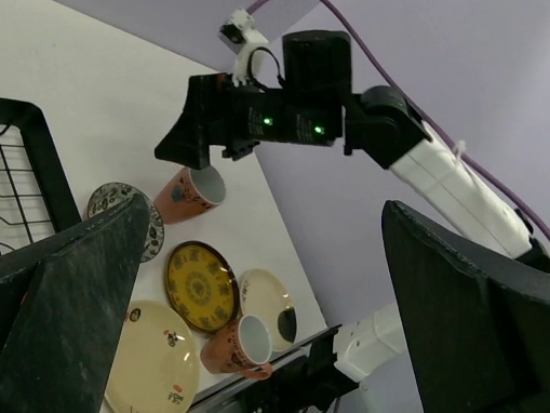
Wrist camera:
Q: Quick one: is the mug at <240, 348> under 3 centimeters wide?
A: no
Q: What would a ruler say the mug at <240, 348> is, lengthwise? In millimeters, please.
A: 98 millimeters
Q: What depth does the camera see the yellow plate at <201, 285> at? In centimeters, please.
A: 67.5 centimeters
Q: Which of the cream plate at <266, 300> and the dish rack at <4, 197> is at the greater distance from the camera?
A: the cream plate
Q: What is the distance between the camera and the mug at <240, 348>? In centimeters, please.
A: 55.9 centimeters
